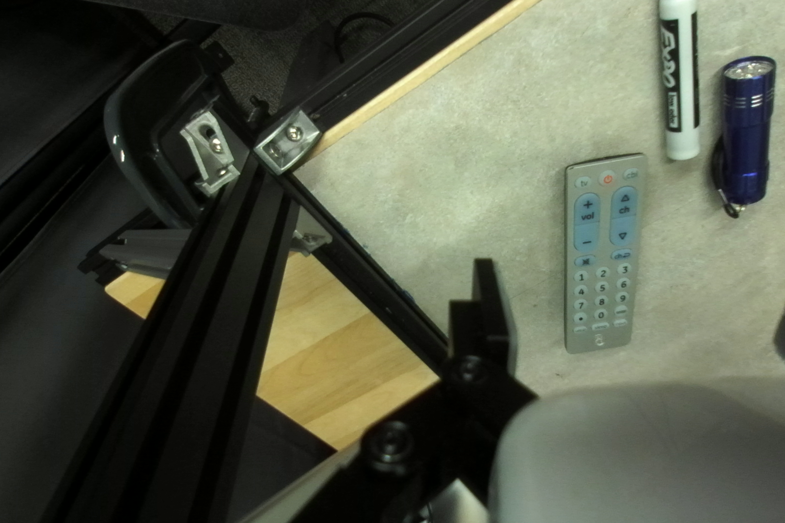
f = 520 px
Q1. If y grows downward from the top of the photo, does the blue flashlight have a smaller y than the remote?
A1. yes

Q2. With pixel rows counted downward from the top edge, which has the larger row number, the remote or the blue flashlight?
A2. the remote

Q3. To set a cup at the far left of the pair in the image, next to which object should it go, the blue flashlight or the remote?
A3. the remote

Q4. To set a cup at the far right of the pair in the image, next to which object should it go, the blue flashlight or the remote?
A4. the blue flashlight

